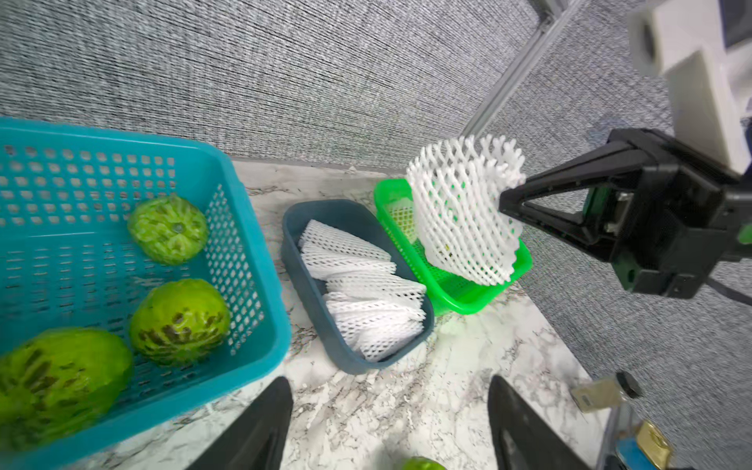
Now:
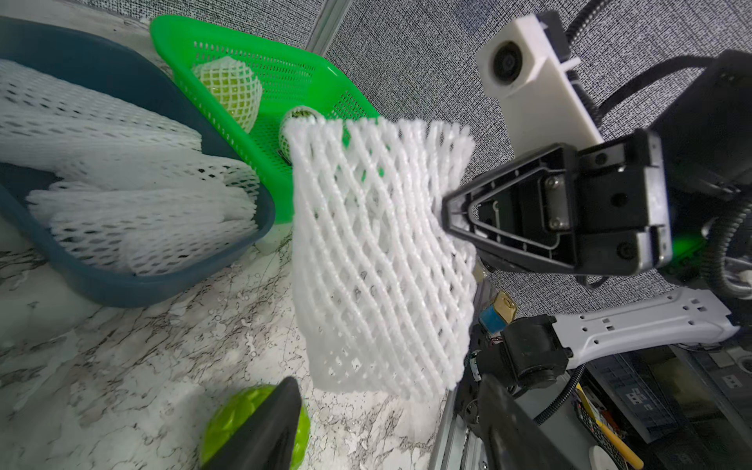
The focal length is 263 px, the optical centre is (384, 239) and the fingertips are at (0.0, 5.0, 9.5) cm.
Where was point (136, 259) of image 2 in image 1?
[365, 347]
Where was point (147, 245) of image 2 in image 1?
[371, 338]
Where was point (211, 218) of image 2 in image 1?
[401, 321]
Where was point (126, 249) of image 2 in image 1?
[361, 340]
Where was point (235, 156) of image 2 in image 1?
[412, 275]
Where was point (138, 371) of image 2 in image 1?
[353, 420]
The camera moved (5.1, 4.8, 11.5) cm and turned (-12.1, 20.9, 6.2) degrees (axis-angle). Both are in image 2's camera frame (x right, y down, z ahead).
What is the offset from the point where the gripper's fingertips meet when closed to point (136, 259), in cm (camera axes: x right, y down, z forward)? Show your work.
Match in image 1: (365, 347)
Lens distortion: small
With the camera's turn undone = (365, 347) rotated by (12.1, -20.9, -6.2) degrees = (275, 299)
Shift in x = 275 - 136 = 139 px
Pixels from centre = 275 - 384 = -109 px
Depth = (focal length · move right - pixels from centre · move ahead) / shift = (263 · 5.1 - (-109) · 11.5) / 139 = (1341.3 - (-1253.5)) / 139 = 2594.8 / 139 = 18.7 cm
Right of the camera = (x - centre x) · depth / focal length = (136 - 384) · 18.7 / 263 = -17.6 cm
Down from the camera = (y - centre y) · depth / focal length = (259 - 239) · 18.7 / 263 = 1.4 cm
Offset = (right, down, depth) - fingertips = (-17.6, 1.4, 18.7) - (0.0, 5.0, 9.5) = (-17.6, -3.6, 9.2) cm
If I closed now, would that point be between the fingertips? no
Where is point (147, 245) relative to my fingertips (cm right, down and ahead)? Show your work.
Match in image 1: (371, 338)
Lens distortion: small
With the camera's turn undone = (371, 338) rotated by (12.1, -20.9, -6.2) degrees = (281, 289)
Shift in x = 281 - 147 = 134 px
Pixels from centre = 281 - 384 = -103 px
Depth = (focal length · move right - pixels from centre · move ahead) / shift = (263 · 5.1 - (-103) · 11.5) / 134 = (1341.3 - (-1184.5)) / 134 = 2525.8 / 134 = 18.8 cm
Right of the camera = (x - centre x) · depth / focal length = (147 - 384) · 18.8 / 263 = -16.9 cm
Down from the camera = (y - centre y) · depth / focal length = (245 - 239) · 18.8 / 263 = 0.4 cm
Offset = (right, down, depth) - fingertips = (-16.9, 0.4, 18.8) - (0.0, 5.0, 9.5) = (-16.9, -4.6, 9.3) cm
If I closed now, would that point be between the fingertips? no
